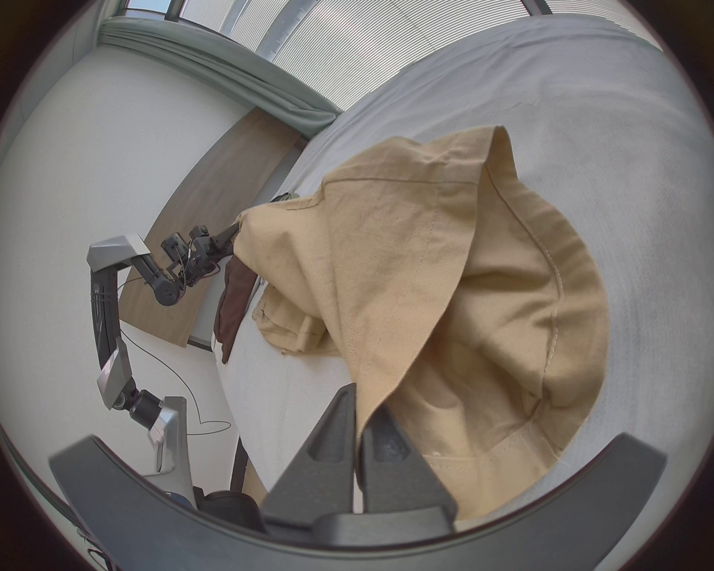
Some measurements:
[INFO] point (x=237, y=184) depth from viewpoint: 88.0 cm
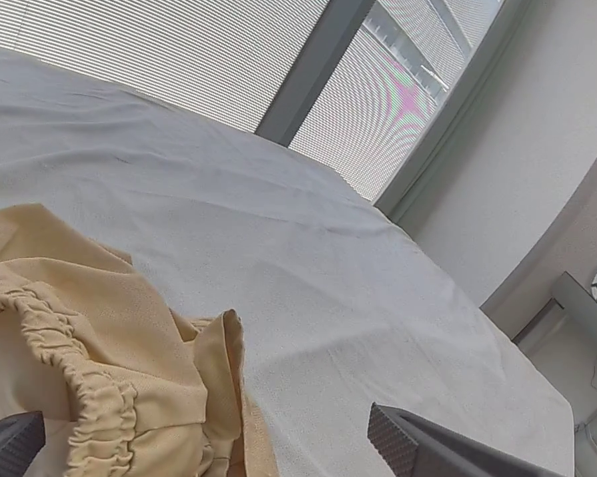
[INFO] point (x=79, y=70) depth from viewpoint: 87.3 cm
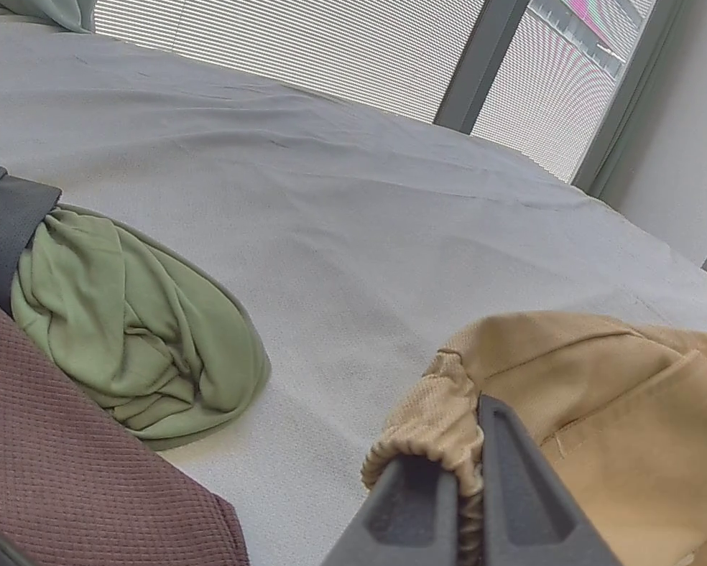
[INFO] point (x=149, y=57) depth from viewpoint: 68.6 cm
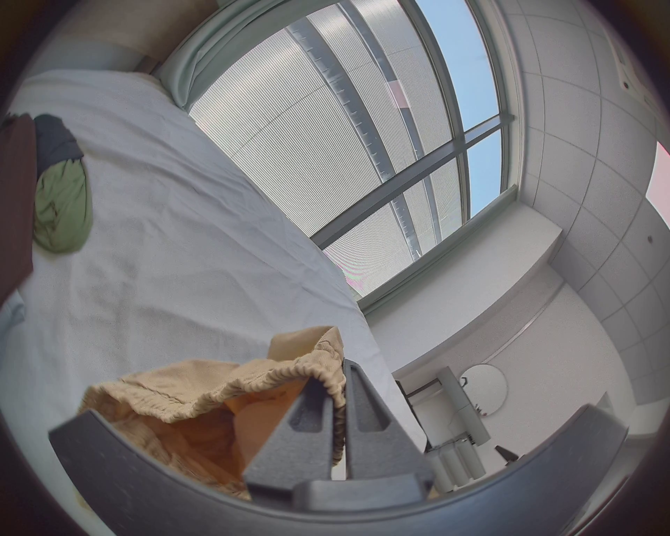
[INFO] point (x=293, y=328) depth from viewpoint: 46.3 cm
